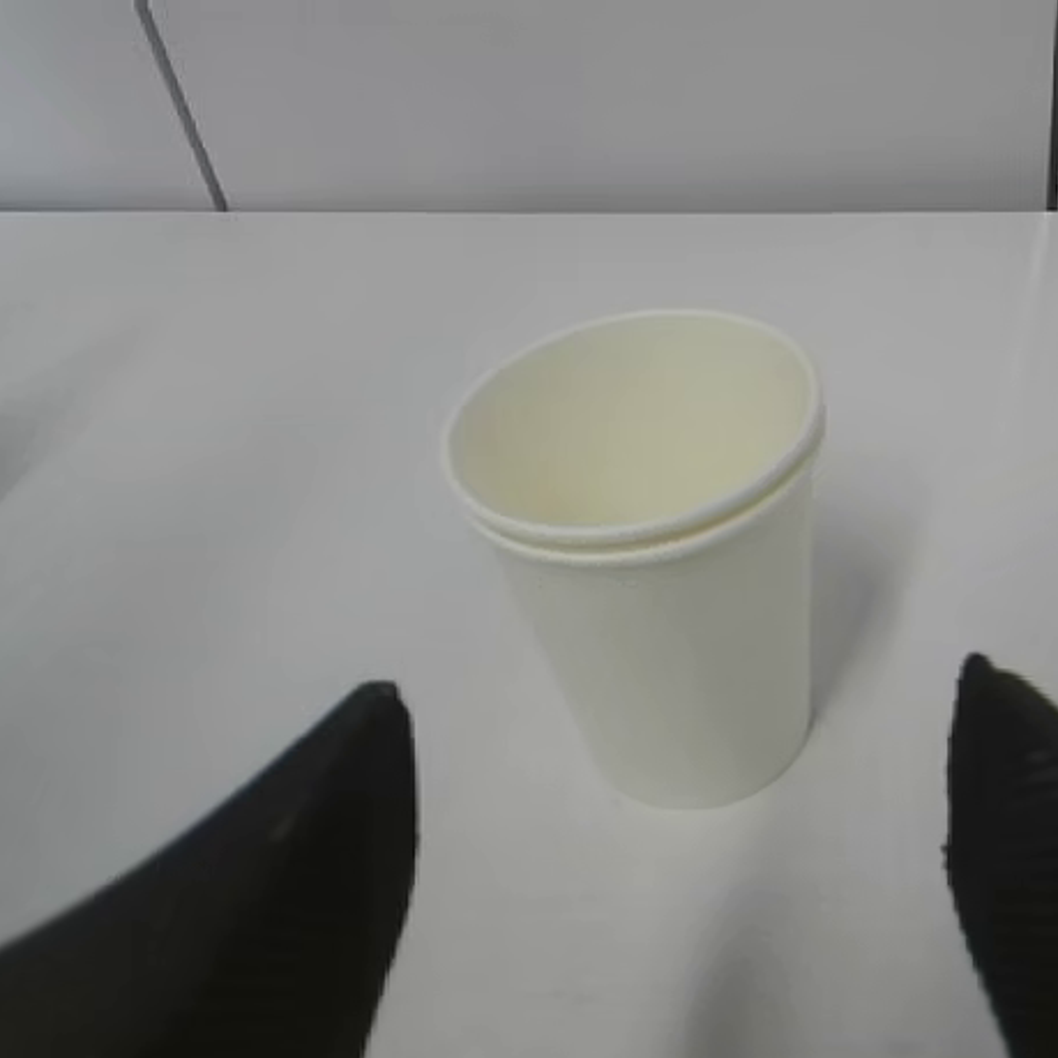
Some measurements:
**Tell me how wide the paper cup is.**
~5.8cm

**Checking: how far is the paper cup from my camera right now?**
~25.2cm

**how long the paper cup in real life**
~10.2cm

